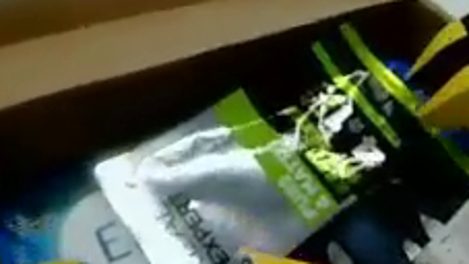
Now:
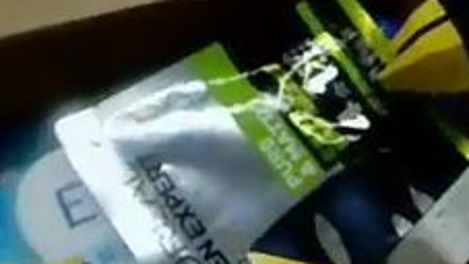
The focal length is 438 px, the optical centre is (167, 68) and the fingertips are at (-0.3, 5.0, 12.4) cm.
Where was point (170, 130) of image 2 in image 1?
[197, 172]
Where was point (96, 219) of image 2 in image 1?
[132, 254]
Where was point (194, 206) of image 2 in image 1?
[220, 238]
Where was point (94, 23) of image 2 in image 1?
[127, 75]
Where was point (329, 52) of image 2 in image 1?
[344, 91]
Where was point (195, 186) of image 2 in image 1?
[220, 220]
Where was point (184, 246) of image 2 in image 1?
out of view
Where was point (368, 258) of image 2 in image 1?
out of view
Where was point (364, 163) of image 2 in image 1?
[376, 194]
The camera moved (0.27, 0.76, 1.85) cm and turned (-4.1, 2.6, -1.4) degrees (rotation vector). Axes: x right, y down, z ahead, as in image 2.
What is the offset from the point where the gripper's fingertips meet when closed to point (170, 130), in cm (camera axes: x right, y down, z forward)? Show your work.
Same point in image 1: (197, 172)
Lens distortion: too large to triangulate
Estimated depth: about 17.4 cm
Right of the camera = (x - centre x) * depth / focal length = (170 - 167) * 17.4 / 438 = 0.1 cm
Down from the camera = (y - centre y) * depth / focal length = (130 - 68) * 17.4 / 438 = 2.5 cm
From the fingertips = (right, down, depth) - fingertips = (0.1, 2.5, 17.4) - (-0.3, 5.0, 12.4) = (0.4, -2.5, 5.0) cm
Between the fingers? no
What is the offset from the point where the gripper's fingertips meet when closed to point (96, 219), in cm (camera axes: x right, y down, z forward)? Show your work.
Same point in image 1: (132, 254)
Lens distortion: too large to triangulate
Estimated depth: about 15.7 cm
Right of the camera: about -2.7 cm
Down from the camera: about 5.7 cm
From the fingertips = (right, down, depth) - fingertips = (-2.7, 5.7, 15.7) - (-0.3, 5.0, 12.4) = (-2.4, 0.7, 3.3) cm
Between the fingers? no
